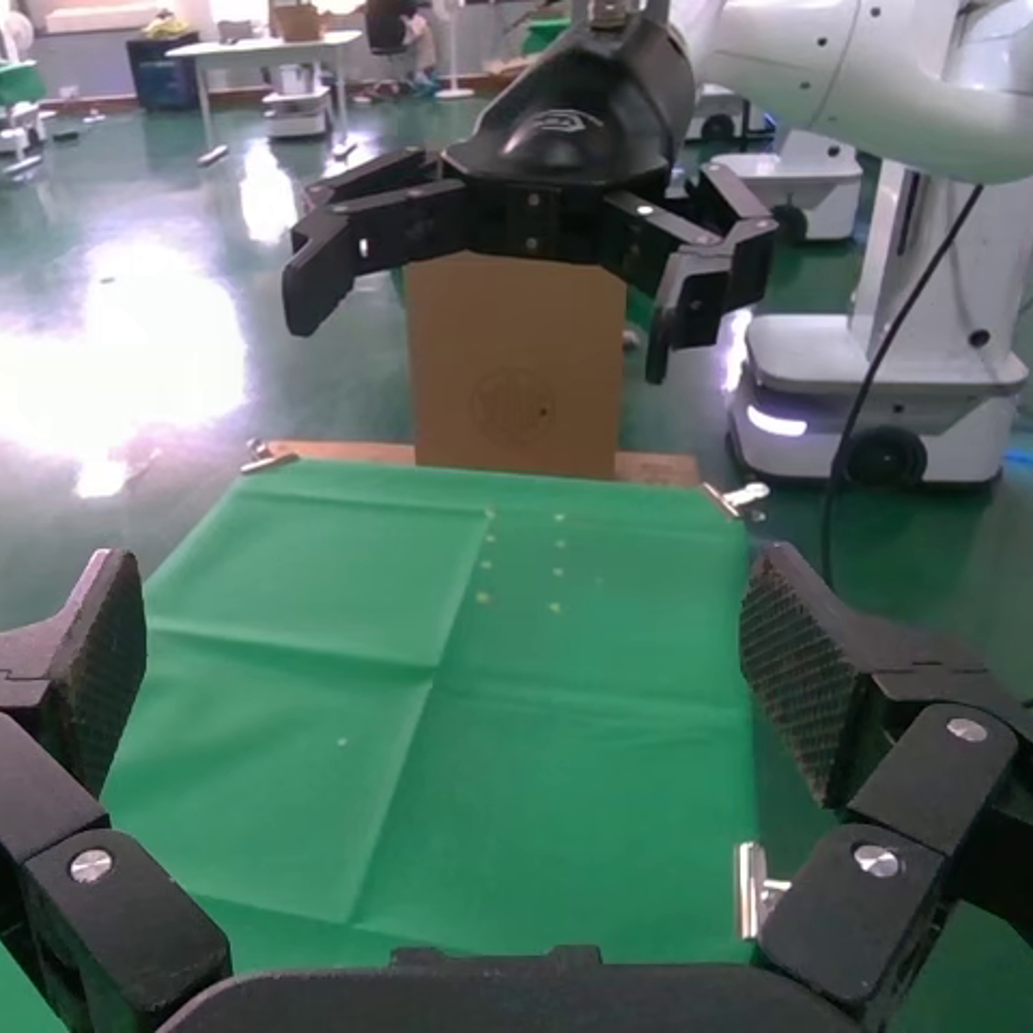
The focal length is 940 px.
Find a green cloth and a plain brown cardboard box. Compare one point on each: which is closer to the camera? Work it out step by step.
Green cloth: pixel (437, 743), depth ≈ 76.1 cm
Plain brown cardboard box: pixel (515, 317), depth ≈ 164.6 cm
Comparison: 76.1 < 164.6
Closer: green cloth
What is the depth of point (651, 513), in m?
1.045
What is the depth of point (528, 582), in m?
0.940
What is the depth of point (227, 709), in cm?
79.1
